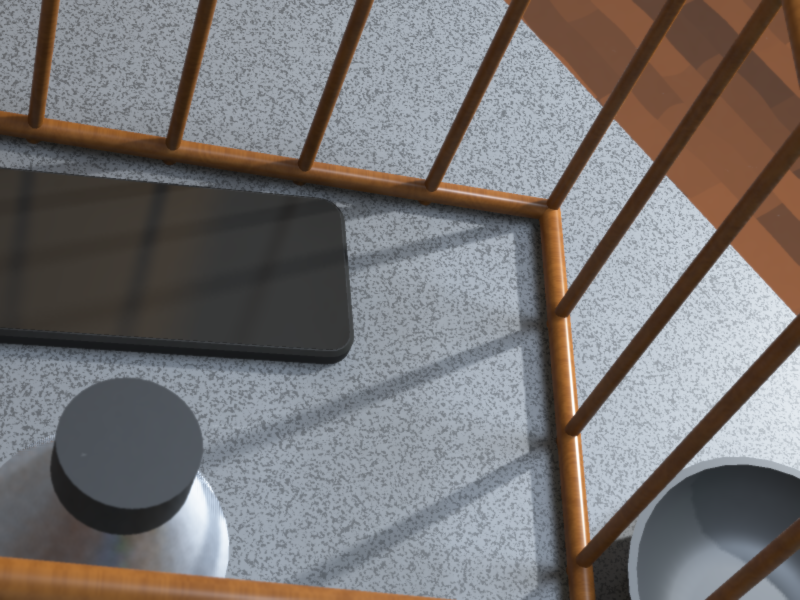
Q1. What's the camera-distance offset of the surface at (795, 96) beyond the surface at (324, 339), in inches?
A1. About 49.6 inches further away.

Q2. How far away from the viewer does the surface at (5, 242) sit, in inches?
A2. It's 20.2 inches away.

Q3. Length of the straight line joining the surface at (324, 339) and the surface at (5, 242), in inches?
A3. About 4.4 inches, straight-line.

Q4. Which has more distance from the camera: the surface at (765, 82) or the surface at (506, 497)?
A4. It would be the surface at (765, 82).

Q5. Find the depth of the surface at (635, 578). (in inches)
A5. It's 19.3 inches away.

